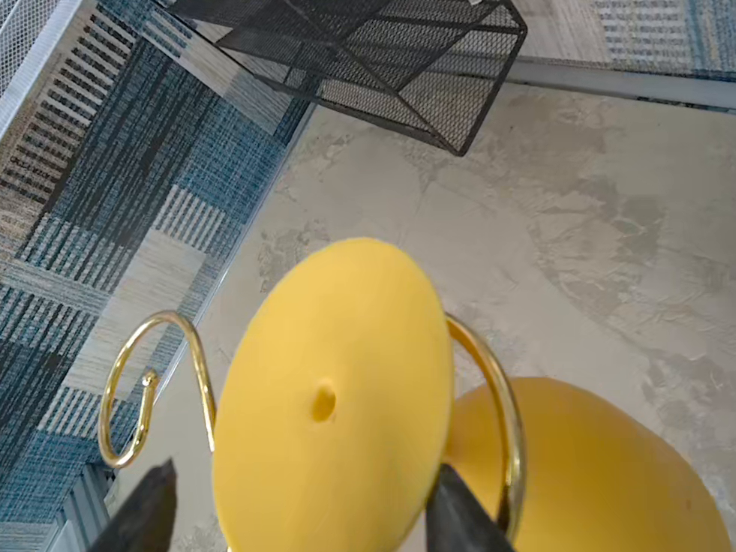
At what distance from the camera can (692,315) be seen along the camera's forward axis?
1.308 ft

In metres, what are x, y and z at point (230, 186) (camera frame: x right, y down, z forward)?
(-0.221, -0.135, 0.779)

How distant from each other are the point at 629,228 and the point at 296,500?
0.401 metres

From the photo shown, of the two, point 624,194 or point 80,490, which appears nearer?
point 624,194

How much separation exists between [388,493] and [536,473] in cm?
7.5

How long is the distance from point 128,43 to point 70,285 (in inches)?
12.69

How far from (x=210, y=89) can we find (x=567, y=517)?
2.251 feet

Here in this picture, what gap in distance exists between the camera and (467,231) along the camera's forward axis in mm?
521

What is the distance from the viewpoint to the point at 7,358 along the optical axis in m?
0.648

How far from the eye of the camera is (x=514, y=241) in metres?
0.489

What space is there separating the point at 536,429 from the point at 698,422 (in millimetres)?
272

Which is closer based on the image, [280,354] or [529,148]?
[280,354]

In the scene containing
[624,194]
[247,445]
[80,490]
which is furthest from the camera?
[80,490]

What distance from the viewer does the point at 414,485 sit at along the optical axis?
0.099 meters

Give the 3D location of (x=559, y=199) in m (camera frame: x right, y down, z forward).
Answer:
(0.168, -0.067, 0.476)

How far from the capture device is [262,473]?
124 mm

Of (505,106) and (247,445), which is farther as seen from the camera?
(505,106)

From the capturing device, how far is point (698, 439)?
14.90 inches

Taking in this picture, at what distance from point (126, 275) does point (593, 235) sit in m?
0.608

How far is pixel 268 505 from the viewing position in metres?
0.119

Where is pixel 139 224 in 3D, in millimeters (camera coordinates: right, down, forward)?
(-337, -70, 703)

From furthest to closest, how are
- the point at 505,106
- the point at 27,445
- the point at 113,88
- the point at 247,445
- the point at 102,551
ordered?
the point at 27,445 > the point at 113,88 > the point at 505,106 > the point at 247,445 > the point at 102,551

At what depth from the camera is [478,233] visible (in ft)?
1.684
